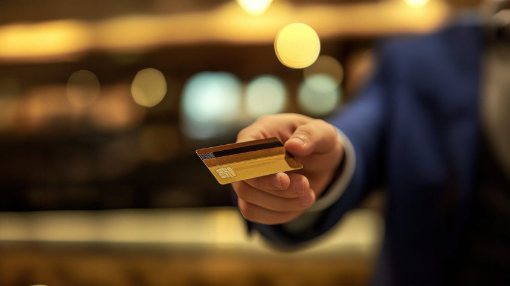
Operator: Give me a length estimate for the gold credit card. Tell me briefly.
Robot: Roughly 8.9 centimetres at its longest.
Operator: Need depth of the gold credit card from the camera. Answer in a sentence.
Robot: It's 47.0 centimetres away.
